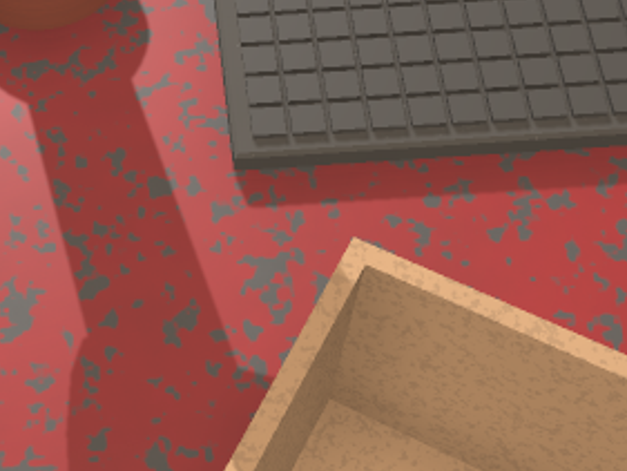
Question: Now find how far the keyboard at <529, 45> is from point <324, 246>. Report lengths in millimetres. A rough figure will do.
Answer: Approx. 148 mm

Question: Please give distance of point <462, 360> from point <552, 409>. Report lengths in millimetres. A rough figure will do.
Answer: Approx. 37 mm

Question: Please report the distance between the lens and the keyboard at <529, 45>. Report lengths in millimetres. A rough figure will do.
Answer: Approx. 686 mm

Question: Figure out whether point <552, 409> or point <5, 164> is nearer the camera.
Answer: Point <552, 409>

